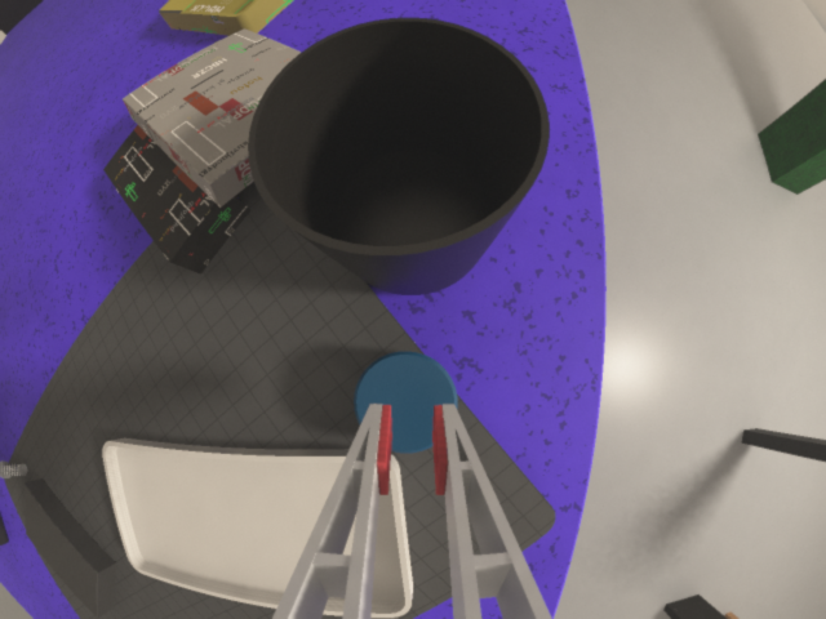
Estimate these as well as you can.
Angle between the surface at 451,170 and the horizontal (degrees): 0
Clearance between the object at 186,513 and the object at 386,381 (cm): 0.6
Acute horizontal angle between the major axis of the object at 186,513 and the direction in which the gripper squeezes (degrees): 5
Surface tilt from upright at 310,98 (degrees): 3
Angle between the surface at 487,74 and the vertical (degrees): 3
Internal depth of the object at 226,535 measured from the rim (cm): 1.0
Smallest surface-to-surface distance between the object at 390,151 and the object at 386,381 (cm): 2.2
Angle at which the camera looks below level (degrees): 82
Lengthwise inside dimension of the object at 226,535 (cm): 16.1
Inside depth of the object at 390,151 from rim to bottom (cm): 7.1
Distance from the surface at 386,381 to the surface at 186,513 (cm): 13.4
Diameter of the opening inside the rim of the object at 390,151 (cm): 7.3
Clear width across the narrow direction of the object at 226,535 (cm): 7.7
